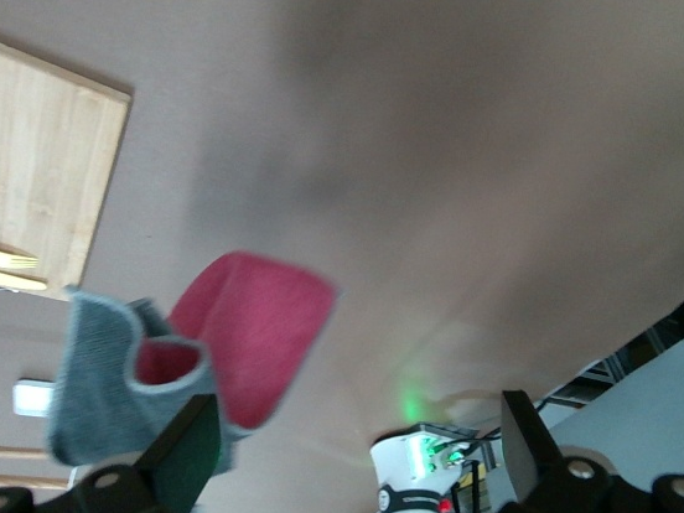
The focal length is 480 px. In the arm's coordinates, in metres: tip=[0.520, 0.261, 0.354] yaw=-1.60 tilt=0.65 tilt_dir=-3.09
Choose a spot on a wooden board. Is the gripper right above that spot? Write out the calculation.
Wooden board: at (58, 120)
Spot straight below the gripper: (349, 12)
Offset right in the image ≈ -0.279 m
Offset up in the image ≈ -0.081 m
Image right, in the arm's axes = (cos(yaw), sin(yaw)) = (cos(-1.60), sin(-1.60)) = (-0.029, -1.000)
Image up, in the arm's axes = (-sin(yaw), cos(yaw)) = (1.000, -0.029)
Move = offset right × image right + offset up × image up = -0.279 × (-0.029, -1.000) + (-0.081) × (1.000, -0.029) = (-0.073, 0.281) m
Goal = tip + move = (0.520, 0.261) + (-0.073, 0.281) = (0.447, 0.542) m
Length of the move = √((-0.073)² + 0.281²) = 0.290 m
Lined up (within 0.02 m)? 0.290 ≥ 0.02, so no
